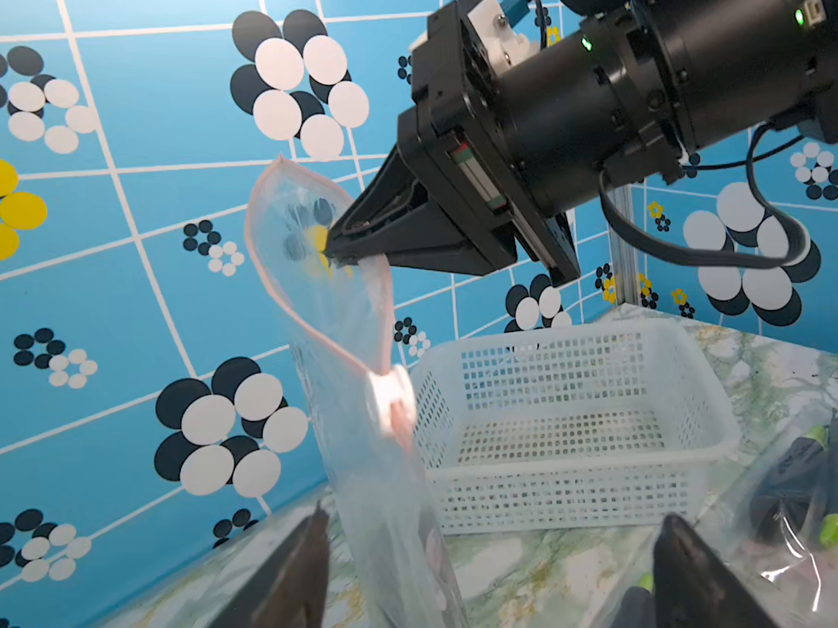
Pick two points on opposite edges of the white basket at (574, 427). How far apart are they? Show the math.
Physical size ≈ 24.9 cm
Opposite edges: (569, 328), (584, 526)
Apparent size = √((584 - 569)² + (526 - 328)²) = 199 px
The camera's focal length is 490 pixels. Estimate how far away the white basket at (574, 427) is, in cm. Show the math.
Depth = focal length × physical size / apparent size = 490 × 24.9 / 199 = 61.3 cm
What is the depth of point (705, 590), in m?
0.07
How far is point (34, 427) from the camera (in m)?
0.49
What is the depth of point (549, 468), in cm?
44.9
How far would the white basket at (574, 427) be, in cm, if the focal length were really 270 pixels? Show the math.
Depth = focal length × physical size / apparent size = 270 × 24.9 / 199 = 33.8 cm
